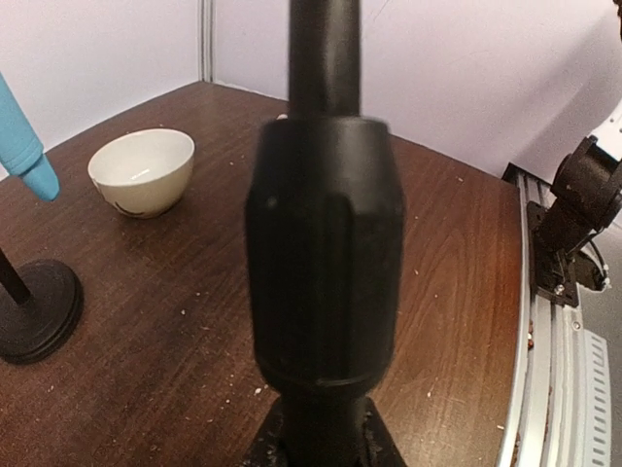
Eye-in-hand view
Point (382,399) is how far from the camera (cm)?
Estimated at 21.8 cm.
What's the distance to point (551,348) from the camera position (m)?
The camera is 0.261 m from point (551,348).
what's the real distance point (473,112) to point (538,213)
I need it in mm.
That's roughly 215 mm.
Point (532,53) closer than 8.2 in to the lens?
no
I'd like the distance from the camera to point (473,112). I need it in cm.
50.5 cm from the camera.
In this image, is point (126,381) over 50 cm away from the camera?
no
